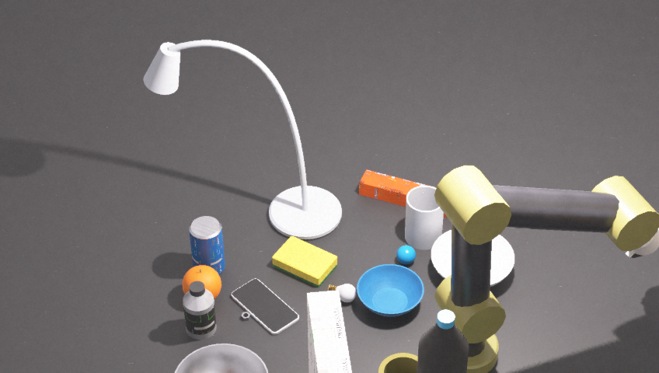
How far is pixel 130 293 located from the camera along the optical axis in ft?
9.202

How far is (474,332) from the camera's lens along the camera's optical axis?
2554mm

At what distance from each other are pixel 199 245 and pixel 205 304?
155 mm

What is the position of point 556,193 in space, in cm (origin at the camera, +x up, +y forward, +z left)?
(-1.2, 243.8, -40.2)

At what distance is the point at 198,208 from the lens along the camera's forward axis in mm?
2984

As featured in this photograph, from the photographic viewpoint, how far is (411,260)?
2.839m

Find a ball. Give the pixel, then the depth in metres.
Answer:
[406,255], 2.832 metres

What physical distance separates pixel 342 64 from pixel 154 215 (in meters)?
0.665

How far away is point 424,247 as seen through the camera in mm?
2885

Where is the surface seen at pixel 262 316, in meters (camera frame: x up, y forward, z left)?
(-0.260, 2.746, 0.134)

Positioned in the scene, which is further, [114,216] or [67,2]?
[67,2]

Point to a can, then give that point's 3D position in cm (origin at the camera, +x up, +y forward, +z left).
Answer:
(207,243), at (-11.5, 276.0, 24.6)

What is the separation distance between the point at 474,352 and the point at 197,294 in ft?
1.782

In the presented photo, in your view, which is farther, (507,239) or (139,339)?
(507,239)

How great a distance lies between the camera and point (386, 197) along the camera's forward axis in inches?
117.59

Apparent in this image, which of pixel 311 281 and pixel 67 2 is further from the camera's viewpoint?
pixel 67 2

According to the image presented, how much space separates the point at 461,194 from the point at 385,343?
470mm

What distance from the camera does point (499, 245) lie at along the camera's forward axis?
285.6 centimetres

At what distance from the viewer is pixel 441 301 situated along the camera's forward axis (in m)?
2.587
